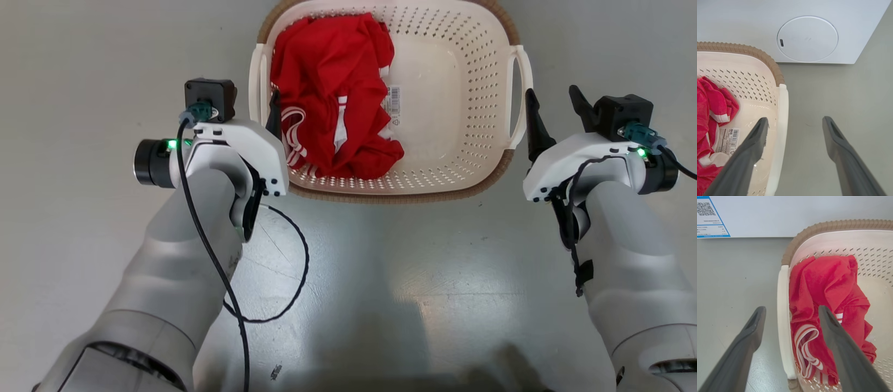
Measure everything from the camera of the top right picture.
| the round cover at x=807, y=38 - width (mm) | 124 |
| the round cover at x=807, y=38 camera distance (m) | 0.273 |
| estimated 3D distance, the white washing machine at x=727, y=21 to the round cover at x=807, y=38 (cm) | 15.5 |
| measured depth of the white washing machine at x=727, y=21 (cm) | 24.6 |
